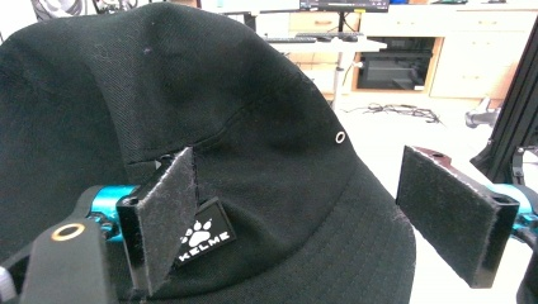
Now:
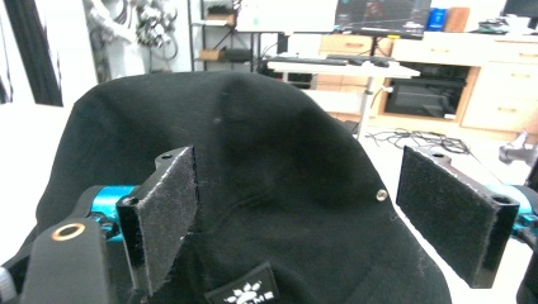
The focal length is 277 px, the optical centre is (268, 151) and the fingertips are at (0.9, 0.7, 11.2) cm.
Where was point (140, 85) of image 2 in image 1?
[60, 25]
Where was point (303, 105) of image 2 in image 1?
[245, 37]
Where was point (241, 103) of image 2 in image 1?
[174, 34]
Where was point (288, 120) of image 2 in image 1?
[229, 54]
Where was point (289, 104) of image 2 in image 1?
[229, 35]
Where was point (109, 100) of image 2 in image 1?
[30, 49]
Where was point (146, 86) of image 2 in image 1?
[67, 25]
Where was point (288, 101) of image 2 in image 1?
[227, 33]
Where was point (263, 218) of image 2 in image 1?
[216, 163]
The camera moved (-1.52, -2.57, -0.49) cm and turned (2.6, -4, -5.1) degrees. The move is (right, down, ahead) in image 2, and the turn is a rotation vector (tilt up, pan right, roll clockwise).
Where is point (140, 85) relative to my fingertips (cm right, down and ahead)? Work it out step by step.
Same point in image 1: (60, 25)
Lens distortion: small
With the camera's turn undone = (60, 25) rotated by (-2.6, 4, 5.1) degrees = (103, 29)
Parallax in y = 29 - 85 = -56 px
Pixels from centre = 29 - 151 = -122 px
Depth = (focal length * move down - pixels from centre * move ahead) / parallax = (277 * (-2.57) - (-122) * (-0.49)) / (-56) = (-711.89 - 59.78) / (-56) = -771.67 / (-56) = 13.8 cm
Right of the camera = (x - centre x) * depth / focal length = (140 - 268) * 13.8 / 277 = -6.4 cm
Down from the camera = (y - centre y) * depth / focal length = (85 - 151) * 13.8 / 277 = -3.3 cm
Offset = (right, down, depth) - fingertips = (-6.4, -3.3, 13.8) - (0.9, 0.7, 11.2) = (-7.3, -4.0, 2.6) cm
Between the fingers? no
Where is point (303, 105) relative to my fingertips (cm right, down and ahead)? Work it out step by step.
Same point in image 1: (245, 37)
Lens distortion: small
With the camera's turn undone = (245, 37) rotated by (-2.6, 4, 5.1) degrees = (274, 51)
Parallax in y = 51 - 105 = -54 px
Pixels from centre = 51 - 151 = -100 px
Depth = (focal length * move down - pixels from centre * move ahead) / parallax = (277 * (-2.57) - (-100) * (-0.49)) / (-54) = (-711.89 - 49) / (-54) = -760.89 / (-54) = 14.1 cm
Right of the camera = (x - centre x) * depth / focal length = (303 - 268) * 14.1 / 277 = 1.8 cm
Down from the camera = (y - centre y) * depth / focal length = (105 - 151) * 14.1 / 277 = -2.3 cm
Offset = (right, down, depth) - fingertips = (1.8, -2.3, 14.1) - (0.9, 0.7, 11.2) = (0.9, -3.0, 2.9) cm
Between the fingers? no
